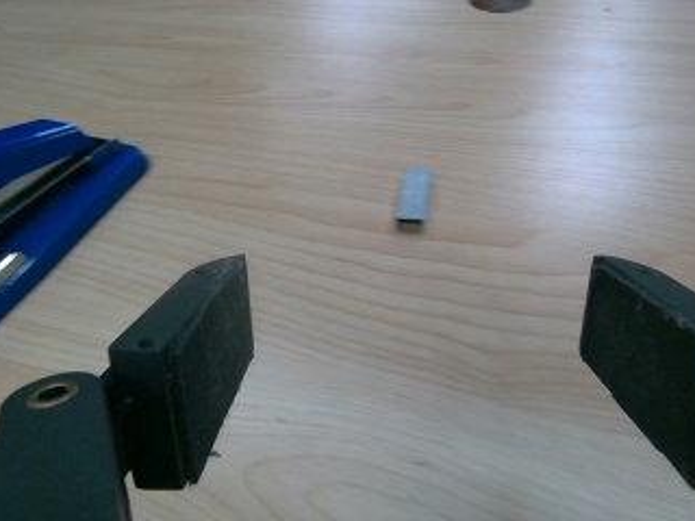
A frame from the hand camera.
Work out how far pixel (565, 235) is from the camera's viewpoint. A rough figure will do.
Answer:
Looks like 20 cm.
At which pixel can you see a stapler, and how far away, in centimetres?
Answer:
(18, 218), 23 cm
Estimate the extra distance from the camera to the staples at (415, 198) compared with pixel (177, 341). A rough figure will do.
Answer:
By about 14 cm.
